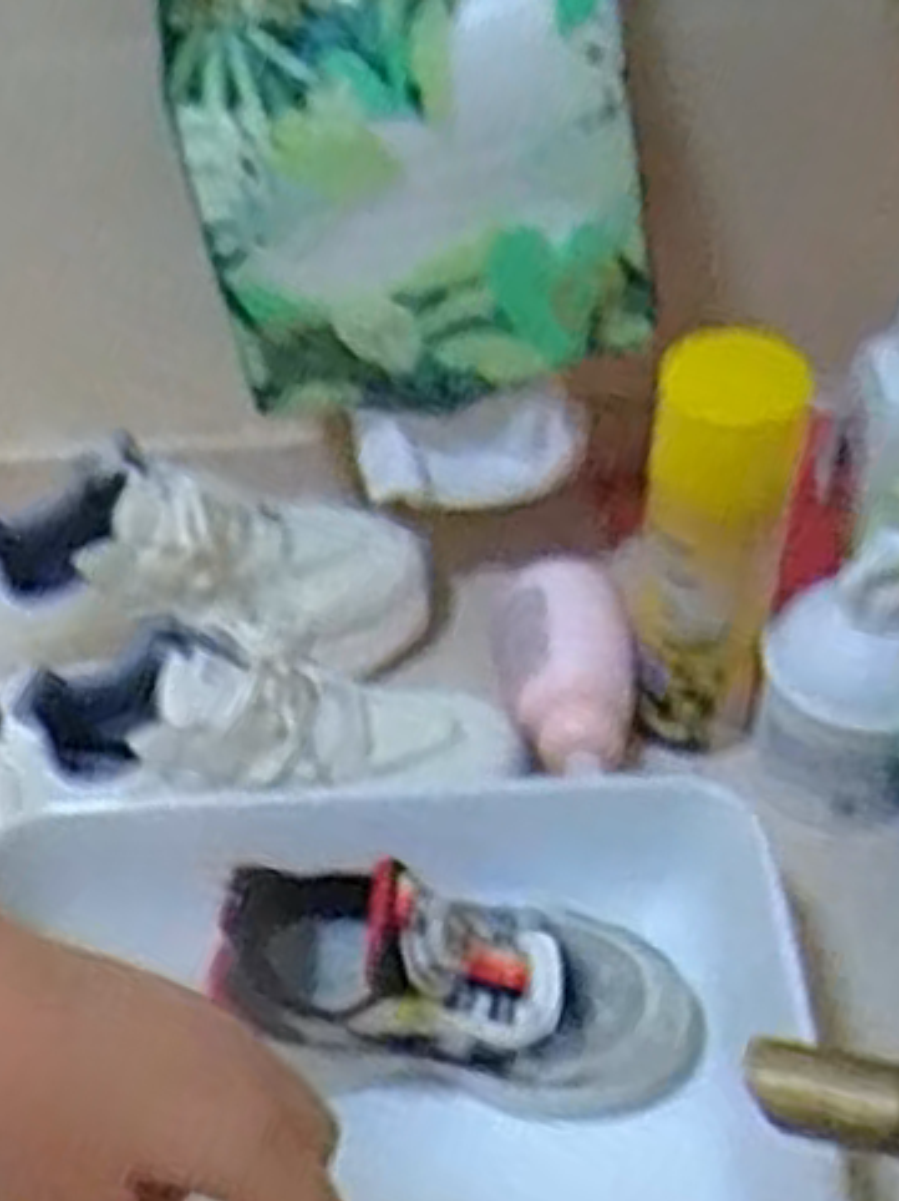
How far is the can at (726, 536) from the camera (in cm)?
76.1
